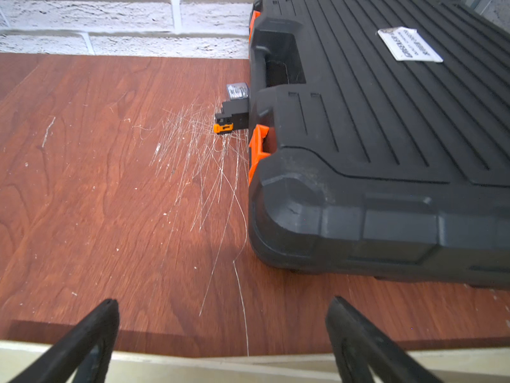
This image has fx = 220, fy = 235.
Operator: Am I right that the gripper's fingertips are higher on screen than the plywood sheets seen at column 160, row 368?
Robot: Yes.
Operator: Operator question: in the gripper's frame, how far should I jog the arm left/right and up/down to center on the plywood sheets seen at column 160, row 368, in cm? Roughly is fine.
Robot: The sideways and vertical offset from the gripper's axis to the plywood sheets seen at column 160, row 368 is 4 centimeters to the left and 7 centimeters down.
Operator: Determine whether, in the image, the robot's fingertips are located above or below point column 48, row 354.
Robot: In the image, the robot's fingertips are above point column 48, row 354.
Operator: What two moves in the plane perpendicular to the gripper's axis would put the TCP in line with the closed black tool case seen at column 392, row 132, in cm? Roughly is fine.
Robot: In the gripper frame, pointing the fingers straight at the closed black tool case seen at column 392, row 132 calls for a shift of 11 centimeters to the right and 6 centimeters up.
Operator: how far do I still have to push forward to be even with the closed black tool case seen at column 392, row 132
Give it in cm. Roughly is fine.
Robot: 8 centimeters forward.
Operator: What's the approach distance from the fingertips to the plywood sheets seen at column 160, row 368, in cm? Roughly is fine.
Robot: Looks like 1 centimeter.
